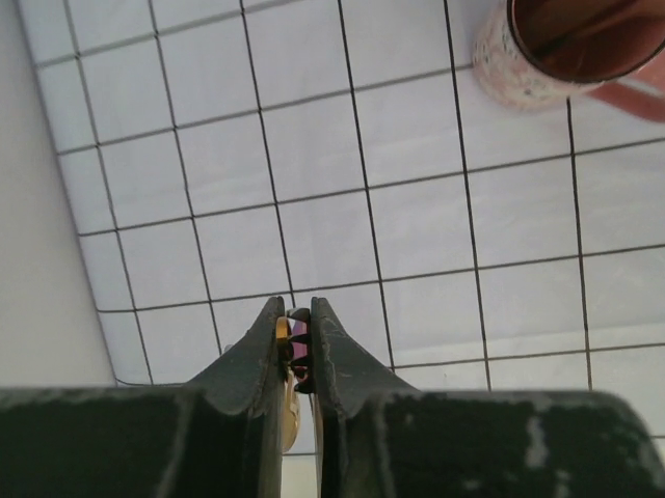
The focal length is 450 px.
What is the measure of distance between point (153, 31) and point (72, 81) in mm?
95

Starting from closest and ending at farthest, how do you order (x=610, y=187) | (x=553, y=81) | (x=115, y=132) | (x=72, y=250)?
(x=553, y=81) < (x=610, y=187) < (x=115, y=132) < (x=72, y=250)

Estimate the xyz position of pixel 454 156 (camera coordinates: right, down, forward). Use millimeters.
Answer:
(100, -77, 377)

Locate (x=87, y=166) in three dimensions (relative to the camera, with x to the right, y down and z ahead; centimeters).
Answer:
(-24.0, -8.1, 42.0)

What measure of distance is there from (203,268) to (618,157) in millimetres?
365

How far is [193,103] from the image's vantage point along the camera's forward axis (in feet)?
1.30

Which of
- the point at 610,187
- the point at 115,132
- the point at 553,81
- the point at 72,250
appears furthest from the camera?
the point at 72,250

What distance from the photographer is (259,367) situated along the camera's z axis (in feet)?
0.28

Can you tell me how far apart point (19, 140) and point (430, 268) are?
39.6 cm

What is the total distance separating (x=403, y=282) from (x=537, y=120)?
6.68 inches

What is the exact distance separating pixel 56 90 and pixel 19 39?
0.202ft

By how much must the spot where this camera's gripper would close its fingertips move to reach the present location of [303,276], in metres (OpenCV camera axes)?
(-0.016, 0.007, 0.263)

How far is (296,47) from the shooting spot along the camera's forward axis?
37.7cm

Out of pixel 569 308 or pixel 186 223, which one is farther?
pixel 186 223

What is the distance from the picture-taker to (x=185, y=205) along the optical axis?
415mm

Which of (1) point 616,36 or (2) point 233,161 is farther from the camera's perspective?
(2) point 233,161

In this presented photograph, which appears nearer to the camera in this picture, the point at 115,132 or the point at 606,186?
the point at 606,186

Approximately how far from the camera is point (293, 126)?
389 millimetres

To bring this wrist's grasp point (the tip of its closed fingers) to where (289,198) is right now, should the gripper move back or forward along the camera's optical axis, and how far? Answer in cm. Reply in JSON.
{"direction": "forward", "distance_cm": 25.2}

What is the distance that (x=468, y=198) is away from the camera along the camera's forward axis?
0.38 m

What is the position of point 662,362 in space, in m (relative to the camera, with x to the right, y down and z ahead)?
(0.272, 0.094, 0.385)

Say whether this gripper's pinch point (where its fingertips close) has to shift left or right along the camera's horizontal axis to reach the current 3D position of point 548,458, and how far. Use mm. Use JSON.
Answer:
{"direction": "right", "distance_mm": 26}

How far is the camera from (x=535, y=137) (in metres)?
0.37

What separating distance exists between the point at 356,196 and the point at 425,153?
0.222 ft

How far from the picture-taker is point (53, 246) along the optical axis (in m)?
0.42

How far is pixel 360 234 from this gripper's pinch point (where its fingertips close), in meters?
0.25

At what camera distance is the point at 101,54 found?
399 mm
